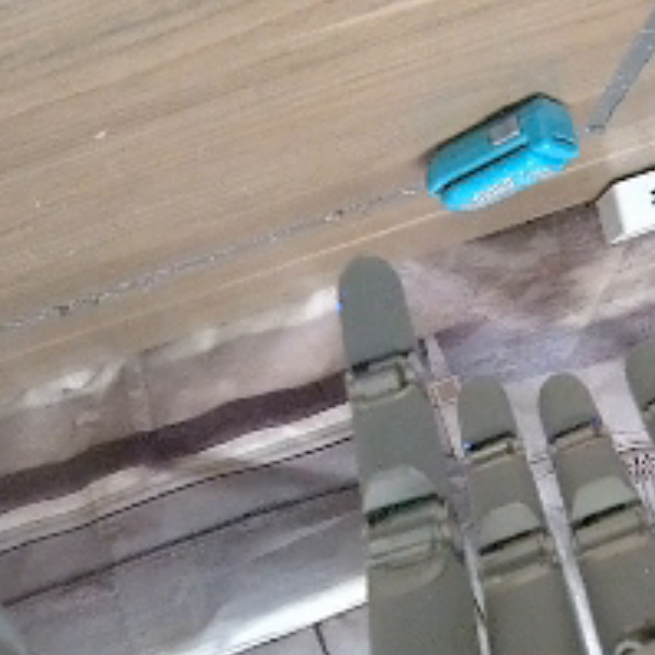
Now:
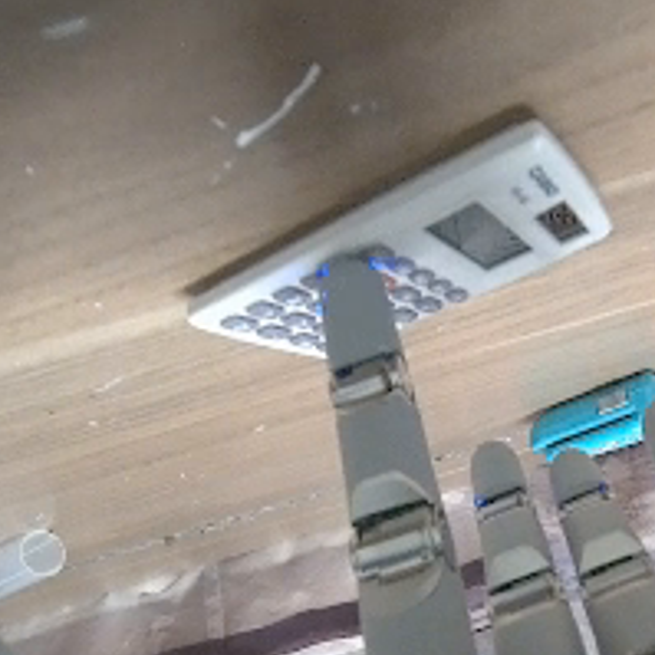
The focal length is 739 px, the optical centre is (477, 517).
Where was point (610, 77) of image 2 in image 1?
out of view
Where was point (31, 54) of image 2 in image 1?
out of view
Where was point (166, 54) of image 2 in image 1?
out of view
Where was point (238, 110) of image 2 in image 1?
out of view
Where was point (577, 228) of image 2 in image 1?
out of view
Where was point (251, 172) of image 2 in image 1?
out of view
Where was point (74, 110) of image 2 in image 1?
out of view
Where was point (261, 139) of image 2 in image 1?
out of view
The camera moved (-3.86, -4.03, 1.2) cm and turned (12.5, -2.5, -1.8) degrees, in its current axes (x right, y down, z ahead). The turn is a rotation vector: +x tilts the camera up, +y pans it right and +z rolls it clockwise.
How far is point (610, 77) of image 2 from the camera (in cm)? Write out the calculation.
Match in image 1: out of view, so can't triangulate
Estimated depth ≈ 12.9 cm
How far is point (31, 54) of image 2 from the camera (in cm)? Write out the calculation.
Match in image 1: out of view, so can't triangulate
Estimated depth ≈ 9.0 cm
